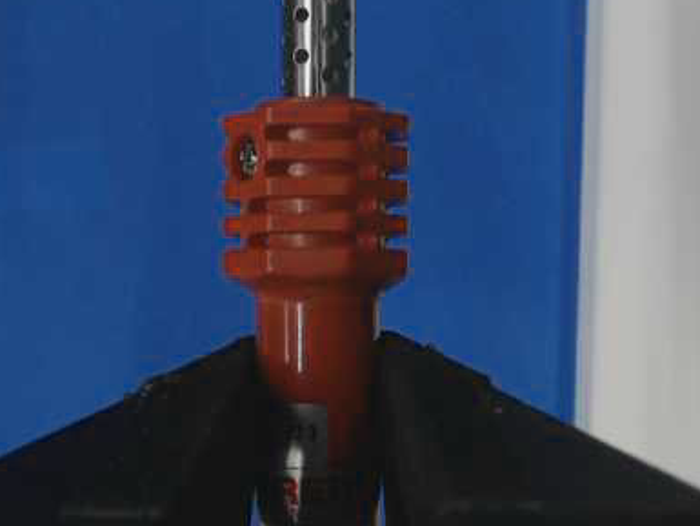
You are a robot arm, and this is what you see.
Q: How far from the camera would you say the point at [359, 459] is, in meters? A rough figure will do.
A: 0.15
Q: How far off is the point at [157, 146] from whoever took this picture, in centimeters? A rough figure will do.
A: 32
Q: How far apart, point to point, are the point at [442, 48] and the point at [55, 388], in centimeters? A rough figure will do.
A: 14
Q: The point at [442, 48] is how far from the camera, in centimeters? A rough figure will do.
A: 32
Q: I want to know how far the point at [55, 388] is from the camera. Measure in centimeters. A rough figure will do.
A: 32
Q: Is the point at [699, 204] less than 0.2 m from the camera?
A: no
